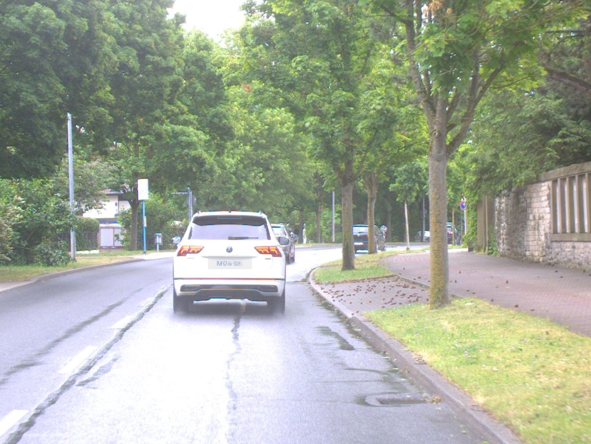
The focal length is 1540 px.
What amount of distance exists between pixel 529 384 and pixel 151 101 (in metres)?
41.8

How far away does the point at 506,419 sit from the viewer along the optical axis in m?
11.1

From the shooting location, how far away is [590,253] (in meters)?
33.3

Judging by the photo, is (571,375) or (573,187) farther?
(573,187)

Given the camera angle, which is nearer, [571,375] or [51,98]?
[571,375]

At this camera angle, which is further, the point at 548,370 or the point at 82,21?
the point at 82,21

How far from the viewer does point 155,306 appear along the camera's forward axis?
2714 cm

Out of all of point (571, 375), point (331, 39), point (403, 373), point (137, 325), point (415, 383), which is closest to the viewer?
point (571, 375)

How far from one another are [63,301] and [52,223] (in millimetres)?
17196

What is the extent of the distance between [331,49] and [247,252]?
60.4ft

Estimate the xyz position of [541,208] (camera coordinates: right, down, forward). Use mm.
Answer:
(6164, -335, 38857)

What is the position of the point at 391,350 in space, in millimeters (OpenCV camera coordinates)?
(1130, 1500, 18121)

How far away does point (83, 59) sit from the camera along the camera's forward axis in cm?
3761

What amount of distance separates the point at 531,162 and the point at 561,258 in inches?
113

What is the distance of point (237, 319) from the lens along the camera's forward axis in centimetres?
2365

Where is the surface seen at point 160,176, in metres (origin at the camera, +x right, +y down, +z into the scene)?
(-6.44, -2.16, 73.58)

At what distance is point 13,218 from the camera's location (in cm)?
4228

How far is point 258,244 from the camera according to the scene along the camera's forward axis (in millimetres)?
23846

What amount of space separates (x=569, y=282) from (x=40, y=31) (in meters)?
13.3

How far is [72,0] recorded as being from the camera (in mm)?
35290

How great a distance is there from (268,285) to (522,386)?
11049 mm

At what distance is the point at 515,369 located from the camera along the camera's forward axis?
14.2 m

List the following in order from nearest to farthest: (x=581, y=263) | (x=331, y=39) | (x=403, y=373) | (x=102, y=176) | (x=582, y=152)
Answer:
(x=403, y=373)
(x=581, y=263)
(x=582, y=152)
(x=331, y=39)
(x=102, y=176)
